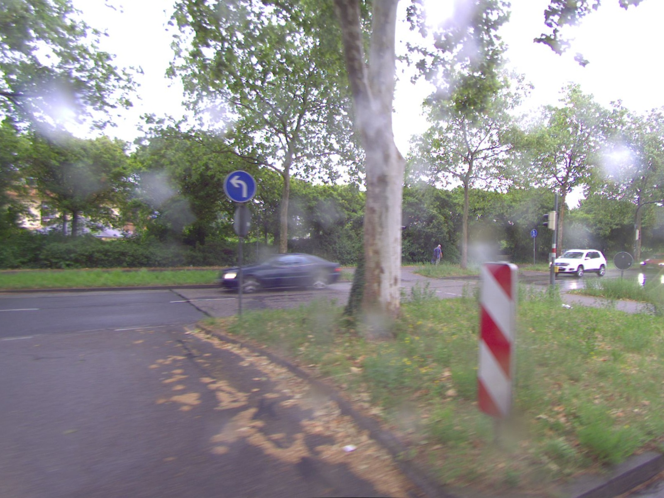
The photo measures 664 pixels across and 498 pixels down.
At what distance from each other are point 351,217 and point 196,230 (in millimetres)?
11824

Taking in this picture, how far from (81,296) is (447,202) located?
27333mm

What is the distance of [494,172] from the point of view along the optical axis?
27916mm

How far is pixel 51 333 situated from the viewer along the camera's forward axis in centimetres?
769

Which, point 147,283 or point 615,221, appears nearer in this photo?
point 147,283

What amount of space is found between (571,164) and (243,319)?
3006cm

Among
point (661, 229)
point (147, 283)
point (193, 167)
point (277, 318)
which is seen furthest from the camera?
point (661, 229)

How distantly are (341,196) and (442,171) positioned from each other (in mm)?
8416

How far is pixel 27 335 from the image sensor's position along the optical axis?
7.47 m

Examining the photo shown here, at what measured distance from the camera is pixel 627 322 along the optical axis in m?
6.96

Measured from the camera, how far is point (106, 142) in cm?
2174

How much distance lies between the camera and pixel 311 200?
25.6 metres

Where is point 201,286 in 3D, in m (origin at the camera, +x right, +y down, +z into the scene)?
(-4.97, 1.38, 16.06)

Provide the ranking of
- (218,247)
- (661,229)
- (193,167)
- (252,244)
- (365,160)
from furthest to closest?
(661,229), (252,244), (218,247), (193,167), (365,160)

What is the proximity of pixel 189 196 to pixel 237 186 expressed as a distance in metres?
14.2

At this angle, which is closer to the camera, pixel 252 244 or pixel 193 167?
pixel 193 167

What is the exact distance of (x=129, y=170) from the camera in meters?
22.2

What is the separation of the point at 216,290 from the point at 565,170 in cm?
2705

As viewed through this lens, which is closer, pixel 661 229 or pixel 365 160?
pixel 365 160

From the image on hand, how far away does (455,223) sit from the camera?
33951mm

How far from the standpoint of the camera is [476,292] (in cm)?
266

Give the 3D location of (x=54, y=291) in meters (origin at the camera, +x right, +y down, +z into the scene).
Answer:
(-9.02, 1.33, 13.99)

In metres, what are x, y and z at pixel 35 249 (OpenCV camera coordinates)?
(-13.75, 0.01, 20.00)
